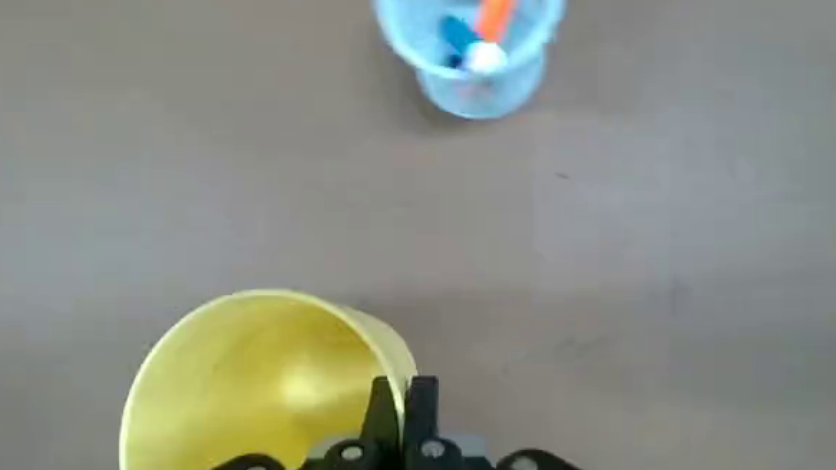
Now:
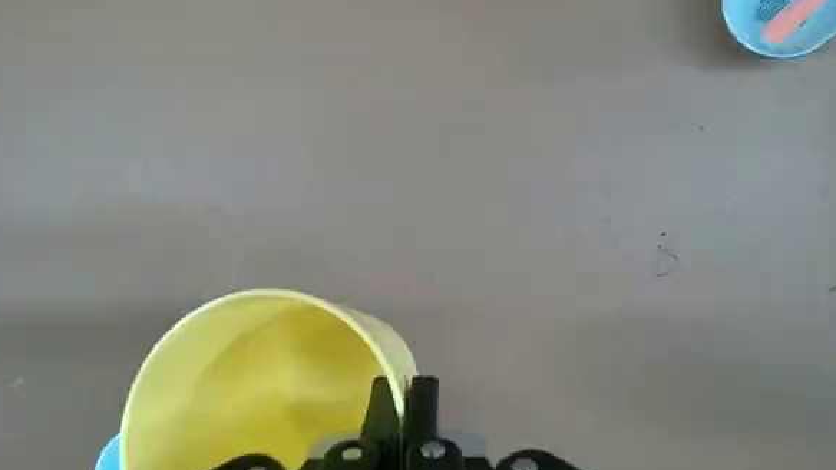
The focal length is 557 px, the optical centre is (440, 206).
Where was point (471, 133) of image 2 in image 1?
[174, 226]
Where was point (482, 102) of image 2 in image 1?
[183, 191]
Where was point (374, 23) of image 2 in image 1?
[77, 116]
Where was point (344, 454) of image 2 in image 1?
on the gripper
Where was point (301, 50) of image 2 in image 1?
[9, 151]
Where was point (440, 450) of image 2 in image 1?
on the gripper
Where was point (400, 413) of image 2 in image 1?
on the gripper
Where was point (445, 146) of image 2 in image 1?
[150, 242]
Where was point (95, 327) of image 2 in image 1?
out of view
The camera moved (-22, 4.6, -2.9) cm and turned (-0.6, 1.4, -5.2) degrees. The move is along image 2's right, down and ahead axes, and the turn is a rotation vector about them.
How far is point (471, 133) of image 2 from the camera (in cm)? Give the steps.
Match in image 1: (174, 226)
Lens distortion: small
With the camera's turn undone = (174, 226) rotated by (0.6, -1.4, 5.2) degrees = (157, 195)
Disparity in x = 157 - 471 = -314 px
Pixels from centre = 157 - 440 = -283 px
Depth = (focal length × move right - pixels from centre × move ahead) / disparity = (557 × (-22) - (-283) × (-2.9)) / (-314) = (-12254 - 820.7) / (-314) = -13074.7 / (-314) = 41.6 cm
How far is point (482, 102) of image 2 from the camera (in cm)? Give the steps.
Match in image 1: (183, 191)
Lens distortion: small
With the camera's turn undone = (183, 191) rotated by (0.6, -1.4, 5.2) degrees = (169, 161)
Disparity in x = 169 - 482 = -313 px
Pixels from centre = 169 - 440 = -271 px
Depth = (focal length × move right - pixels from centre × move ahead) / disparity = (557 × (-22) - (-271) × (-2.9)) / (-313) = (-12254 - 785.9) / (-313) = -13039.9 / (-313) = 41.7 cm
